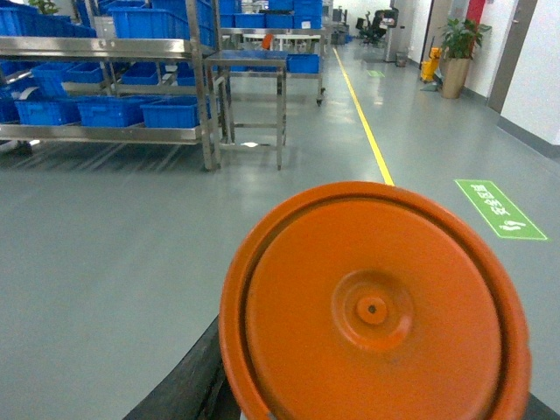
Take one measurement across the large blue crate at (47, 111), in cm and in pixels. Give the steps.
Actual size: about 17.2 cm
Edges: (47, 99), (48, 125)
Apparent size = sqrt((48 - 47)^2 + (125 - 99)^2) = 26 px
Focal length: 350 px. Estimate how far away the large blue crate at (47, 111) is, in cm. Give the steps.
Distance = focal length * actual size / apparent size = 350 * 17.2 / 26 = 231.5 cm
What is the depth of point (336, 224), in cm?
7.0
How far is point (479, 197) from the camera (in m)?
2.344
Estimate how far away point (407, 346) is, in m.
0.069
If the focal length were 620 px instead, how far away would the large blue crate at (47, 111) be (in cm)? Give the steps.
Distance = focal length * actual size / apparent size = 620 * 17.2 / 26 = 410.2 cm
